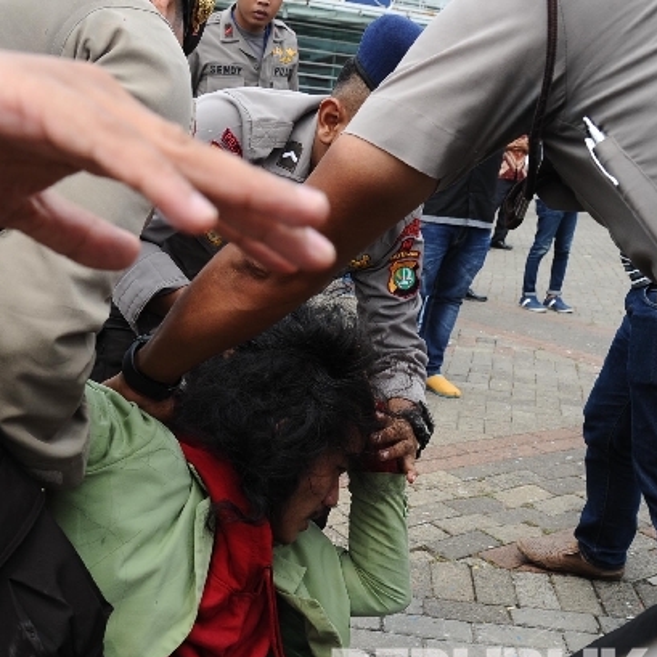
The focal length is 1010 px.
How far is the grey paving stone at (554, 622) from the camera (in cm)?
358.6
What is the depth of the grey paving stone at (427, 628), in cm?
347.1
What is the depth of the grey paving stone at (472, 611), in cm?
361.1
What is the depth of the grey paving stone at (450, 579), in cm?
383.8
